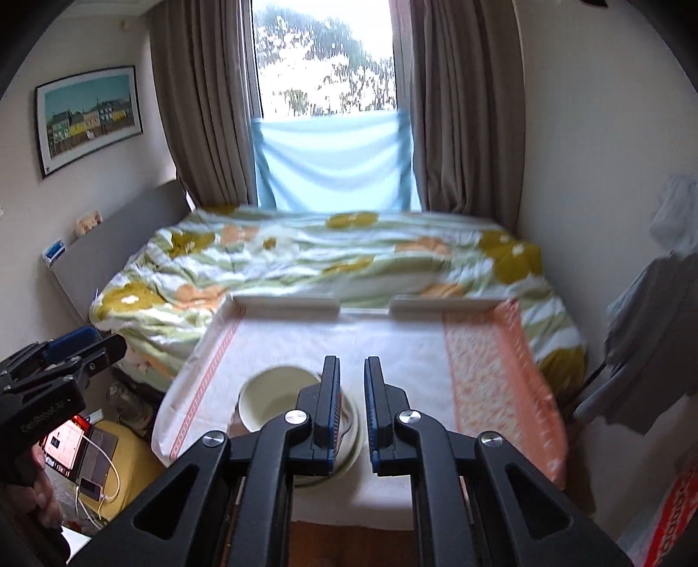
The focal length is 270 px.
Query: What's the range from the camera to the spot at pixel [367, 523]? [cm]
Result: 26.8
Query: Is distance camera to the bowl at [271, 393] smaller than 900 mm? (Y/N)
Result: Y.
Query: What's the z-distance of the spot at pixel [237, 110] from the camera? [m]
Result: 1.227
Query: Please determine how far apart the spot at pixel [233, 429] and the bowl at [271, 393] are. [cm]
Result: 13.7
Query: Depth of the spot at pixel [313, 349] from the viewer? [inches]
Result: 20.8
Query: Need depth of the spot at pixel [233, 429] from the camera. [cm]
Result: 39.8
